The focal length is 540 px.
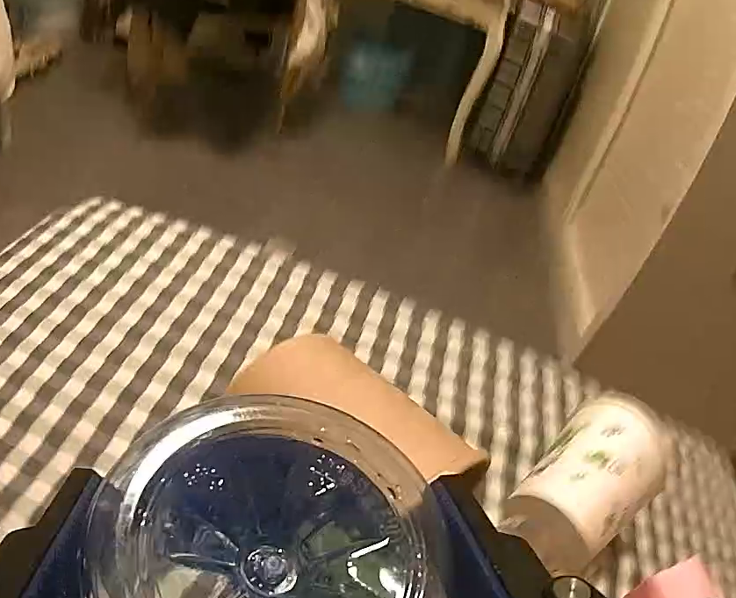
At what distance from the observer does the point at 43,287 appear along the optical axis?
286 millimetres

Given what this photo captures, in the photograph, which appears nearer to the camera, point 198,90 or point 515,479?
point 515,479

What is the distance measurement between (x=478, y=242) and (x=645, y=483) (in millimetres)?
1494

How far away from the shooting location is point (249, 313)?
1.074ft

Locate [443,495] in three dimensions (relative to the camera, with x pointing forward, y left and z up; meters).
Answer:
(0.100, -0.016, -0.038)

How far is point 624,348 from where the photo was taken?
1133 millimetres

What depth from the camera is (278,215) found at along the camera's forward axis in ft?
4.73

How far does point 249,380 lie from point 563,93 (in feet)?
6.80

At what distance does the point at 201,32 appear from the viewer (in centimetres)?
198.9

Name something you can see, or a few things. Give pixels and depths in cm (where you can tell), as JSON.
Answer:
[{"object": "brown cardboard tube", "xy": [357, 398], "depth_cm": 19.6}, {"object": "clear plastic bottle", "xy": [266, 573]}, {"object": "cup", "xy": [589, 486], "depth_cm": 23.0}, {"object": "pink card", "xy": [673, 587], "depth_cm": 20.9}]

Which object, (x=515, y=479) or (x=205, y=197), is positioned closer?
(x=515, y=479)

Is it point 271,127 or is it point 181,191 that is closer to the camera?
point 181,191

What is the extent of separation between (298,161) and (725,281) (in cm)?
131.3

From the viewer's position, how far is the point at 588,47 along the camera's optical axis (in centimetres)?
201.8

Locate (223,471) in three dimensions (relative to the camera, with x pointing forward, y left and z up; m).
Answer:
(0.097, 0.027, -0.033)

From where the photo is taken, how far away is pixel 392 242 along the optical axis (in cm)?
151.6

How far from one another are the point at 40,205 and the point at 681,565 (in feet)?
4.58

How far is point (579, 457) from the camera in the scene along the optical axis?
9.64 inches
